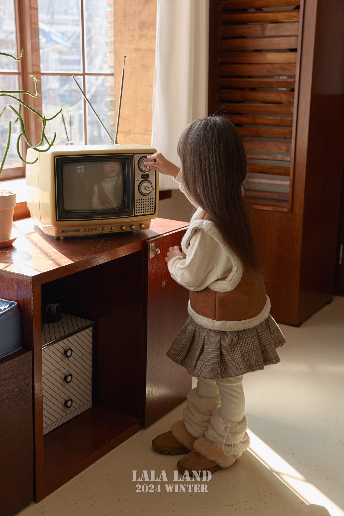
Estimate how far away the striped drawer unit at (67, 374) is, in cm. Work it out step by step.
Edge pixels: (63, 313), (61, 424)
Physical span ≈ 36.1 cm
Apparent span = √((63 - 61)² + (424 - 313)²) = 111 px
Focal length ≈ 540 px
Depth = focal length · physical span / apparent span = 540 · 36.1 / 111 = 175.6 cm
